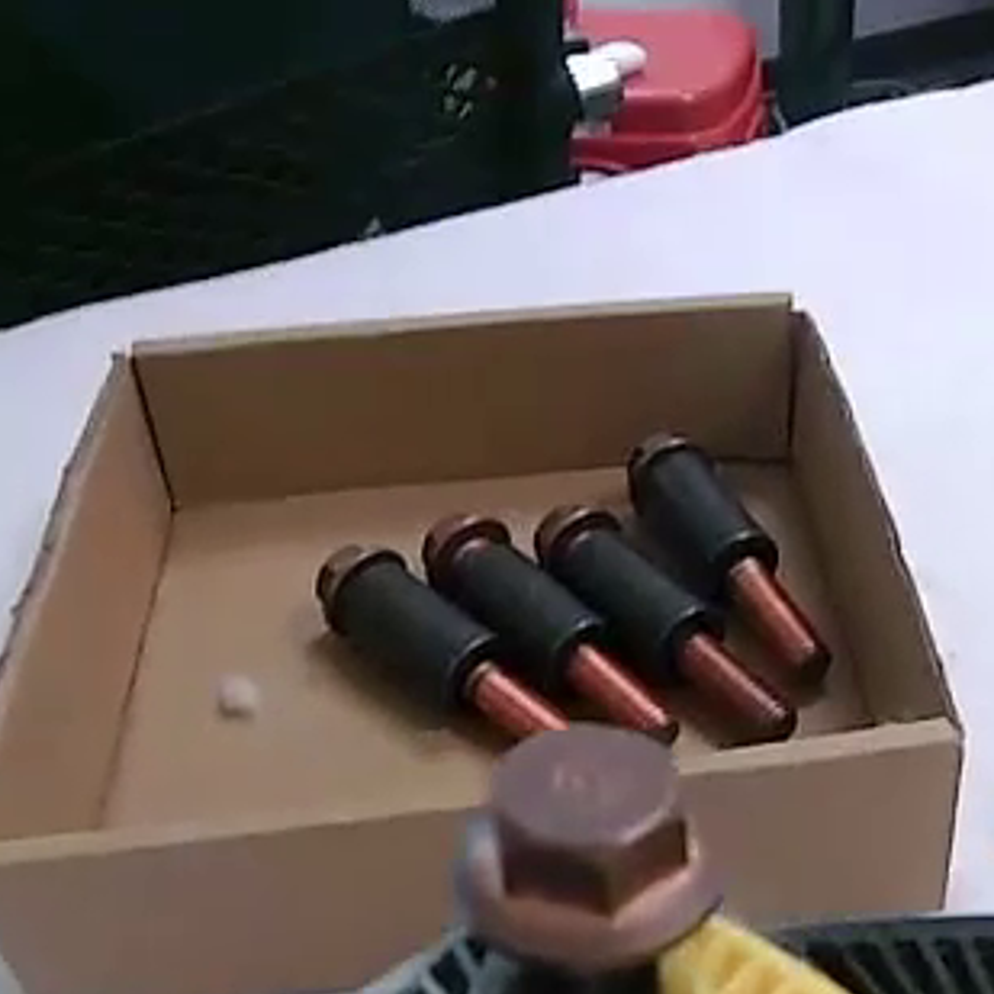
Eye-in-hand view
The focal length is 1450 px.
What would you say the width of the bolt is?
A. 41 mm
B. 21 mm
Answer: B
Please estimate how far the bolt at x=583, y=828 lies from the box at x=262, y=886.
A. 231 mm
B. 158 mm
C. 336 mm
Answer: B
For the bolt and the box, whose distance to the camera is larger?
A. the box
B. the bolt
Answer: A
